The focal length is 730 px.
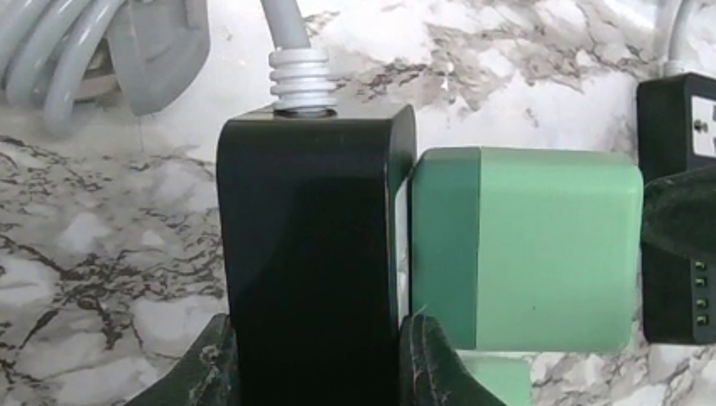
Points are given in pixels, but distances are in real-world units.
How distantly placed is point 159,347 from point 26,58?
10.3cm

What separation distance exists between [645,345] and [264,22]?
0.298m

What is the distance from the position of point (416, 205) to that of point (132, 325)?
0.137 metres

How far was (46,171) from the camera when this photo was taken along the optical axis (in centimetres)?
23.2

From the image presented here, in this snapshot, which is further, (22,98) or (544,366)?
(544,366)

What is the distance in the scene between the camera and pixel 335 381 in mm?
135

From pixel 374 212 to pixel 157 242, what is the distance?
144 mm

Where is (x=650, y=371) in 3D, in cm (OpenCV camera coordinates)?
(17.7, 10.1, 43.3)

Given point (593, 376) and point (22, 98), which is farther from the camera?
point (593, 376)

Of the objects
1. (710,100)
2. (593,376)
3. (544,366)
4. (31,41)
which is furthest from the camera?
(710,100)

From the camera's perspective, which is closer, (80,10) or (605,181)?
(605,181)

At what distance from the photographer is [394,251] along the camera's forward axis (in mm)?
130

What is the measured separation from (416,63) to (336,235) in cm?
21.6

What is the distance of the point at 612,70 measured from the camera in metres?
0.428

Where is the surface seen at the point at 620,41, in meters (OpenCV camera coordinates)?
(0.156, -0.095, 0.435)

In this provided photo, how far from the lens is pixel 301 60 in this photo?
5.67 inches

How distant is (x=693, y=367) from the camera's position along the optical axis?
0.462 metres

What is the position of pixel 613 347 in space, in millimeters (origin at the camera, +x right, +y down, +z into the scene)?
(53, 30, 148)

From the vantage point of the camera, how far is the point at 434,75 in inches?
13.33

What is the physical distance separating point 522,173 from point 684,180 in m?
0.040

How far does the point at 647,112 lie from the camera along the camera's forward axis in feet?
1.429

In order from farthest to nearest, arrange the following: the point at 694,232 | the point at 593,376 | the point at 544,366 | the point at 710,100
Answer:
1. the point at 710,100
2. the point at 593,376
3. the point at 544,366
4. the point at 694,232

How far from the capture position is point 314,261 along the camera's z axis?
5.15 inches
